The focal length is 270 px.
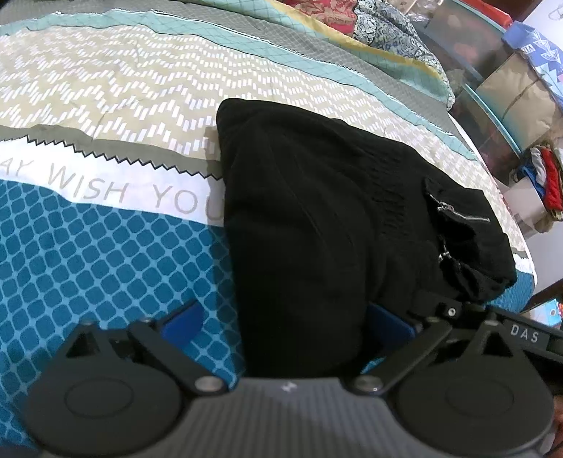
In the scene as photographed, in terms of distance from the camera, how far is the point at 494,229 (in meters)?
0.306

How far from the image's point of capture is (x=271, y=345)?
12.3 cm

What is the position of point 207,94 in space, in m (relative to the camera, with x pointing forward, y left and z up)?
(0.248, 0.077, 0.139)

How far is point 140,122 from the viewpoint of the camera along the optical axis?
0.188m

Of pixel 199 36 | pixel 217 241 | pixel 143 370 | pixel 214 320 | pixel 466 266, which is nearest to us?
pixel 143 370

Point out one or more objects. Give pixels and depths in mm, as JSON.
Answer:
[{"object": "silver pocket zipper", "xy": [463, 216], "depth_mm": 282}, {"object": "patterned bedsheet", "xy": [101, 245], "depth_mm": 131}]

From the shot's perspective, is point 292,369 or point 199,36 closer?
point 292,369

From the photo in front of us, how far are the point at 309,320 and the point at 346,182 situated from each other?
99 mm

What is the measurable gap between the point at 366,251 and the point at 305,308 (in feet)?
0.188

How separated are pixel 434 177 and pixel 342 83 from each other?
232 mm

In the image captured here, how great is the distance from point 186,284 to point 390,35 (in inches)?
34.00

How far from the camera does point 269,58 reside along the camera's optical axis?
1.210 feet

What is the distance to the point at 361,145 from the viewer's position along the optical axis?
219 mm

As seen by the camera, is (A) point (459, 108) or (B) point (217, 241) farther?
(A) point (459, 108)

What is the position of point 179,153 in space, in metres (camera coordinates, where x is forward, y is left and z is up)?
(0.191, 0.078, 0.058)

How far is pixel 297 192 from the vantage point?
15.2cm

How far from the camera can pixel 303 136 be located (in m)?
0.190

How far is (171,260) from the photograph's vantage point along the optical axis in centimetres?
14.8
